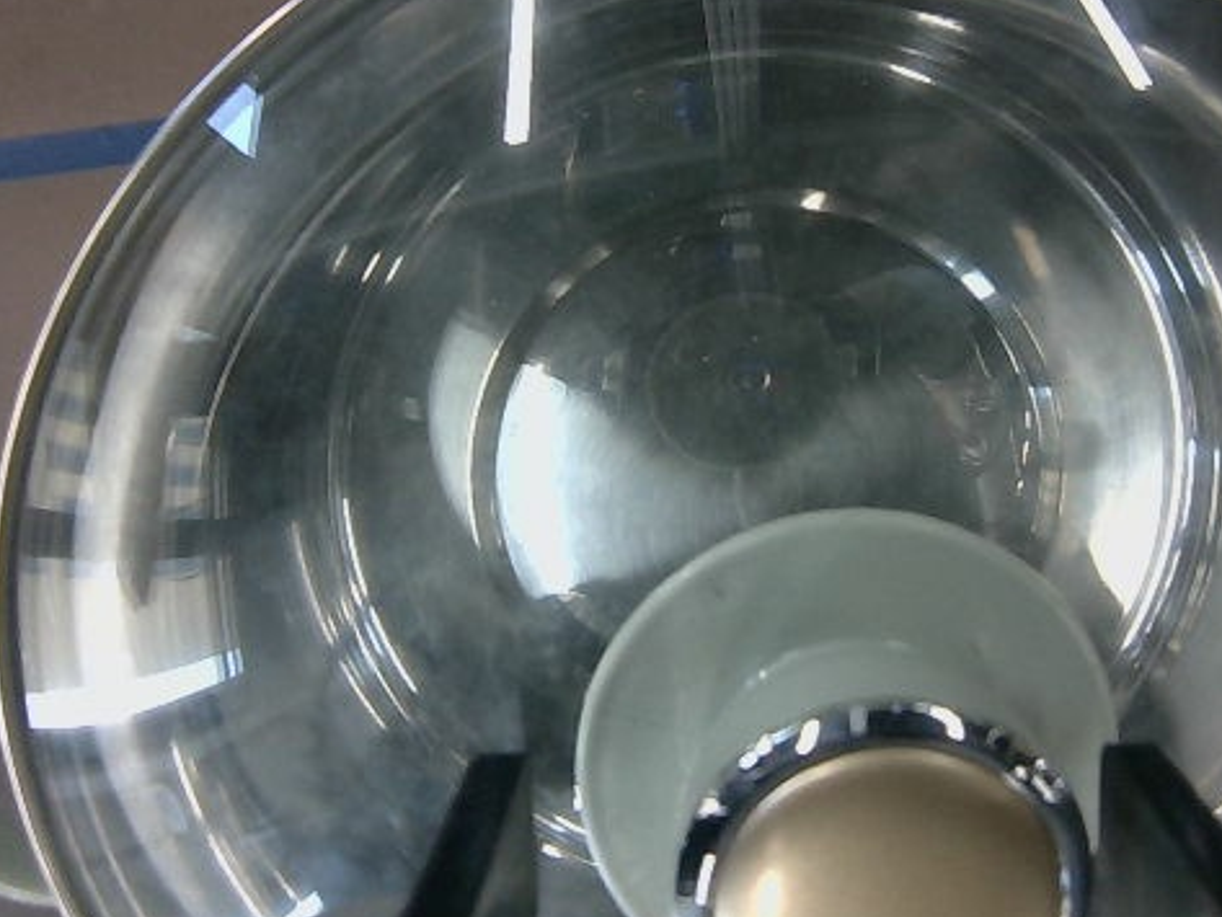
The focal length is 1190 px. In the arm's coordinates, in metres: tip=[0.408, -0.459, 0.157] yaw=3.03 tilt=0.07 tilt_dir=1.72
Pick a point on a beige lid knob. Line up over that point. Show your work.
Beige lid knob: pixel (890, 858)
Where the gripper would land: (764, 517)
Gap right in the image: about 0.005 m
Gap up in the image: about 0.014 m, after correcting for the viewing angle (in raw pixels, the point is below the landing spot)
Image right, in the arm's axes = (cos(yaw), sin(yaw)) = (cos(3.03), sin(3.03)) = (-0.994, 0.111)
Image up, in the arm's axes = (-sin(yaw), cos(yaw)) = (-0.111, -0.994)
Move = gap right * image right + gap up * image up = 0.005 * (-0.994, 0.111) + 0.014 * (-0.111, -0.994) = (-0.007, -0.013) m
Goal = tip + move = (0.408, -0.459) + (-0.007, -0.013) = (0.401, -0.472) m
Length of the move = sqrt((-0.007)^2 + (-0.013)^2) = 0.015 m
Lined up before the move (within 0.02 m)? 0.015 < 0.02, so yes
